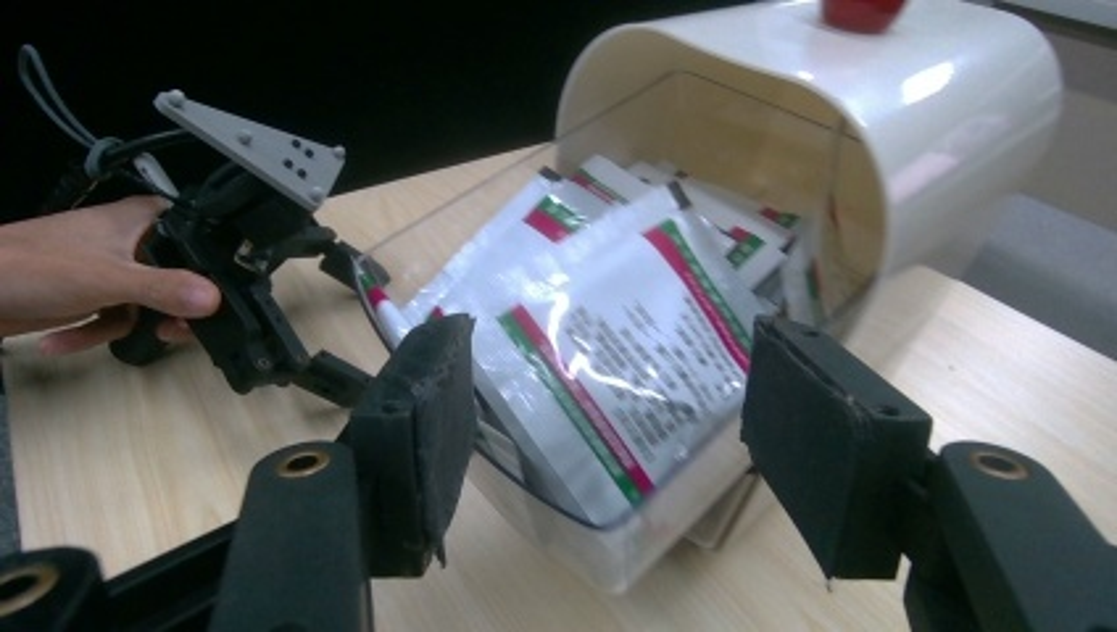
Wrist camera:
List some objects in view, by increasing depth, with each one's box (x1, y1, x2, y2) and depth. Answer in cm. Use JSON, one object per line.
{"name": "white foil packet", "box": [443, 187, 764, 524], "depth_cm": 14.3}
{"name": "clear plastic container", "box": [369, 74, 840, 592], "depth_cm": 23.7}

